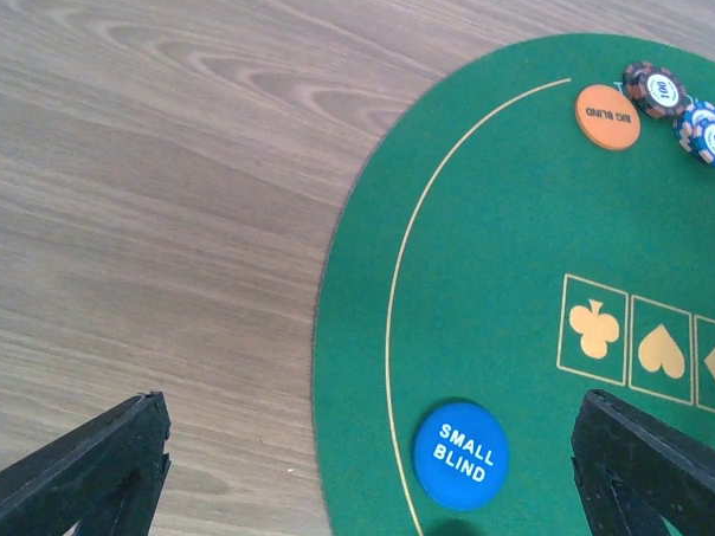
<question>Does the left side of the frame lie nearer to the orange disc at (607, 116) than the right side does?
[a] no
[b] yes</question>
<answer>a</answer>
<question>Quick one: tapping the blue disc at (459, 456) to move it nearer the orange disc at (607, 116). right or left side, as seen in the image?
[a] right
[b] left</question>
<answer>b</answer>
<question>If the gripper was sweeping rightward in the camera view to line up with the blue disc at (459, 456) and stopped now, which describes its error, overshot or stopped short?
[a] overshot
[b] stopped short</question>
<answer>b</answer>
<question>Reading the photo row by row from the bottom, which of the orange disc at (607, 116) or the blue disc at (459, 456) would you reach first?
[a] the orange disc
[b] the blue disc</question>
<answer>b</answer>
